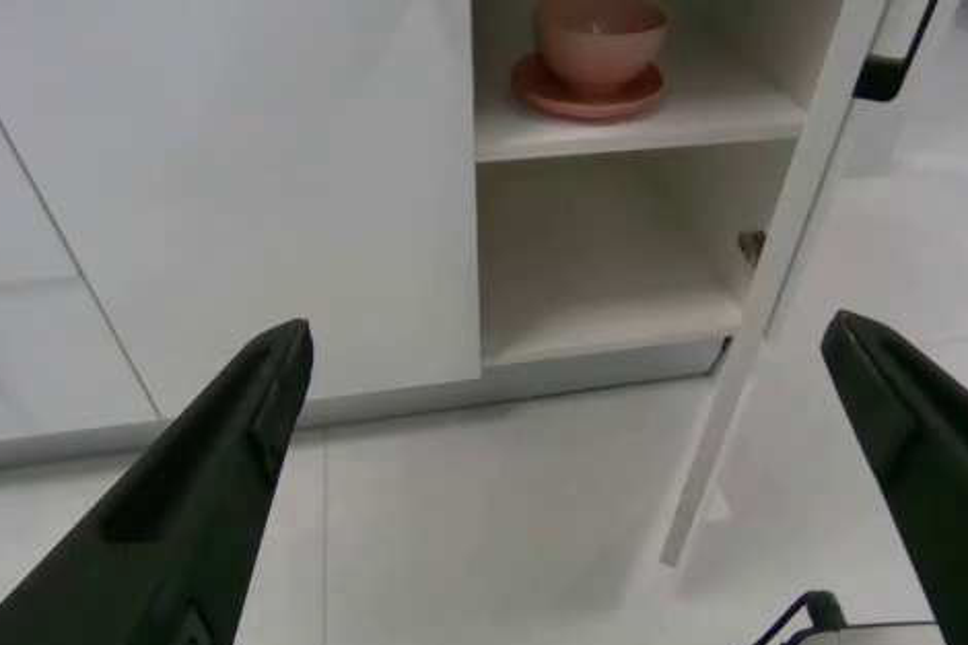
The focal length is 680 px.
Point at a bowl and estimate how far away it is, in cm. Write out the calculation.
Position in the image: (612, 60)
Edge pixels: (538, 48), (660, 48)
Span in pixels = 660 − 538 = 122 px
Physical span ≈ 12.8 cm
Depth = focal length × physical span / span in pixels = 680 × 12.8 / 122 = 71.3 cm
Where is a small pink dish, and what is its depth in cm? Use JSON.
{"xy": [542, 91], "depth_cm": 71.4}
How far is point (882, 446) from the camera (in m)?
0.110
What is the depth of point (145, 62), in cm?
52.7
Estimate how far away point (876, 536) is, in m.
0.836
